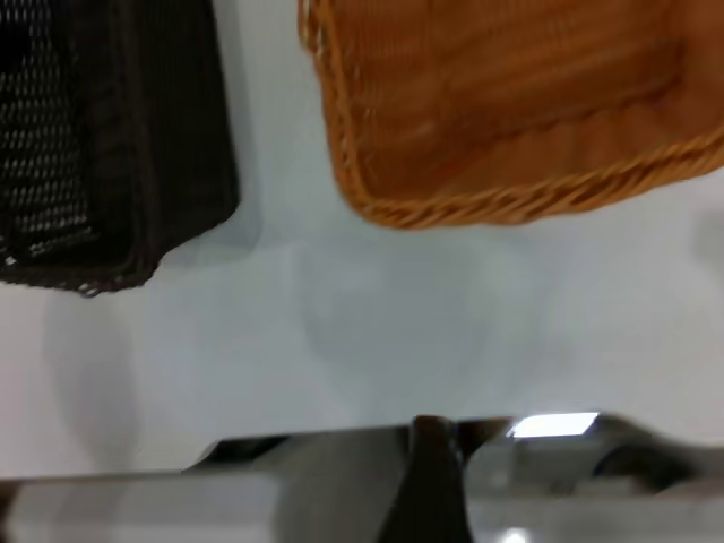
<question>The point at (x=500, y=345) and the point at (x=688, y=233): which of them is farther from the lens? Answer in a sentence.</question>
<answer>When the point at (x=500, y=345) and the point at (x=688, y=233) are compared by camera distance, the farther is the point at (x=500, y=345).</answer>
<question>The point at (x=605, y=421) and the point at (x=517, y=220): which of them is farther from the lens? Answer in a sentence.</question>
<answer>When the point at (x=605, y=421) and the point at (x=517, y=220) are compared by camera distance, the farther is the point at (x=605, y=421).</answer>
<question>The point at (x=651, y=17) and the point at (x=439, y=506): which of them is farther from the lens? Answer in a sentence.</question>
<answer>When the point at (x=651, y=17) and the point at (x=439, y=506) are compared by camera distance, the farther is the point at (x=651, y=17).</answer>
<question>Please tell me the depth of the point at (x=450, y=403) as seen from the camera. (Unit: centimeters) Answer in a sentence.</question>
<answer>The camera sees the point at (x=450, y=403) at a depth of 44.8 centimetres.</answer>
